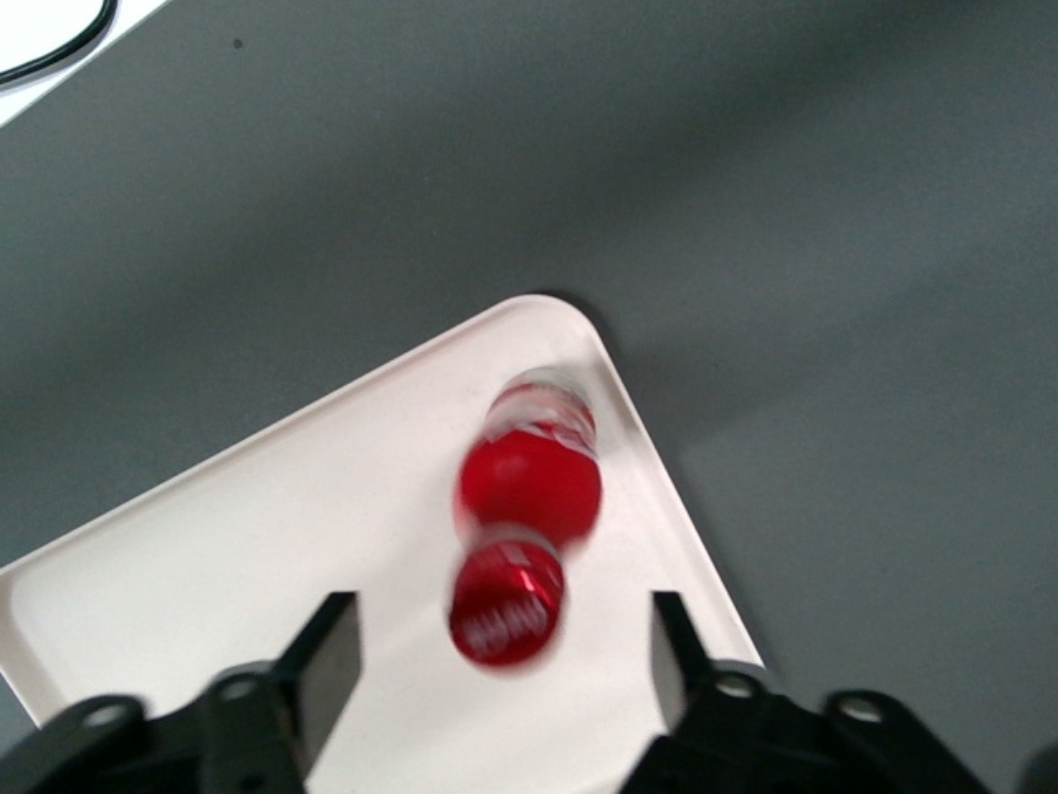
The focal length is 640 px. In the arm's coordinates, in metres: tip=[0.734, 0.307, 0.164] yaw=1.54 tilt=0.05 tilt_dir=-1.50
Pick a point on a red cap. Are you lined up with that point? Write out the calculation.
Red cap: at (508, 588)
Where the gripper would land: (496, 616)
Error right in the image ≈ 0.004 m
Error up in the image ≈ 0.009 m
Image right, in the arm's axes = (cos(yaw), sin(yaw)) = (cos(1.54), sin(1.54)) = (0.031, 1.000)
Image up, in the arm's axes = (-sin(yaw), cos(yaw)) = (-1.000, 0.031)
Move = error right · image right + error up · image up = 0.004 · (0.031, 1.000) + 0.009 · (-1.000, 0.031) = (-0.009, 0.004) m
New position = tip + move = (0.734, 0.307) + (-0.009, 0.004) = (0.725, 0.311) m
Distance to move = √((-0.009)² + 0.004²) = 0.010 m
Lined up (within 0.02 m)? 0.010 < 0.02, so yes
